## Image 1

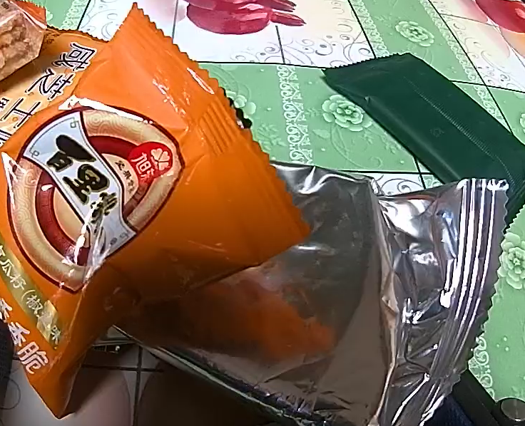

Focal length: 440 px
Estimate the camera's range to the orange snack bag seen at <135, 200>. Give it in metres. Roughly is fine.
0.08m
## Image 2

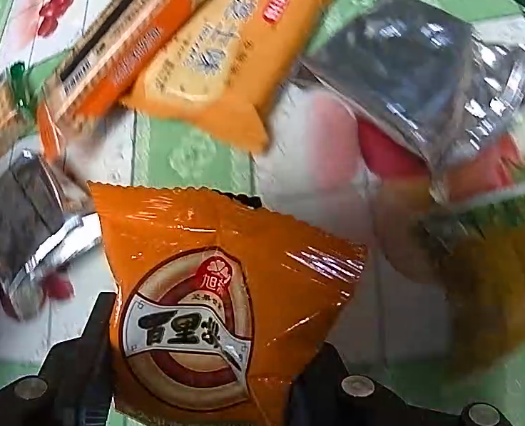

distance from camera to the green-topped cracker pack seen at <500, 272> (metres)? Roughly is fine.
0.12m
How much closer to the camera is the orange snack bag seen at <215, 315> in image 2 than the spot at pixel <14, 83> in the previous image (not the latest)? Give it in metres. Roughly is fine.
0.05m
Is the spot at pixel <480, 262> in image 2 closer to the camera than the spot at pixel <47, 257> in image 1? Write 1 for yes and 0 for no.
0
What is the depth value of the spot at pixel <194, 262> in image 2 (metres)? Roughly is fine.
0.09m
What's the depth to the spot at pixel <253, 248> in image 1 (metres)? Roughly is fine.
0.08m
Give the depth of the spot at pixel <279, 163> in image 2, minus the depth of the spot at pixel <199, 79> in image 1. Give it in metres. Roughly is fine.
0.10m
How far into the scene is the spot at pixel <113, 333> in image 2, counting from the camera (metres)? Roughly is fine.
0.09m
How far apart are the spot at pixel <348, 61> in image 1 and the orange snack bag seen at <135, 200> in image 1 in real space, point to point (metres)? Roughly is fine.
0.15m
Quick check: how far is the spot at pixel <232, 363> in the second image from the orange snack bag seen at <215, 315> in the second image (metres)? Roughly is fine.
0.01m
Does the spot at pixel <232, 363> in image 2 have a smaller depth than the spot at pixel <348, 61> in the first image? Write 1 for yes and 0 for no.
1
